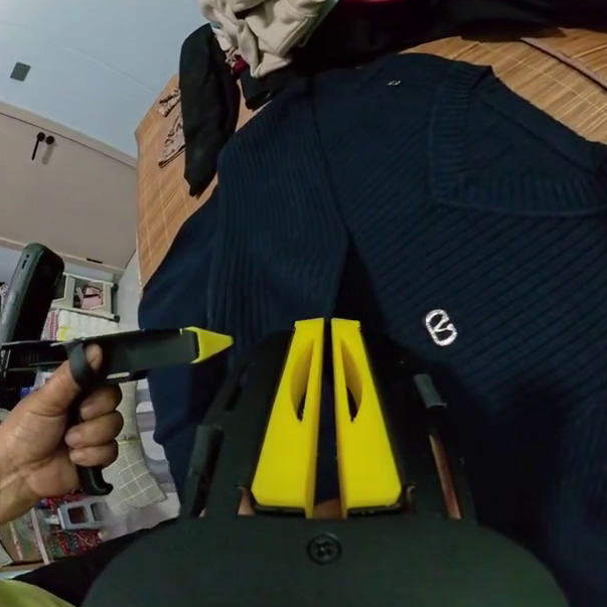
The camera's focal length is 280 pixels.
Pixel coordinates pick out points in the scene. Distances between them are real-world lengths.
Euclidean distance the point at (316, 119) to the point at (559, 288) ... 41.3 cm
line length the point at (365, 181) to the point at (481, 302) ... 20.2 cm
the point at (559, 288) distance from viewpoint ... 18.4 cm
greater camera distance (the point at (316, 119), the point at (481, 302)) ... The point at (316, 119)
the point at (365, 181) depth estimate ... 33.0 cm
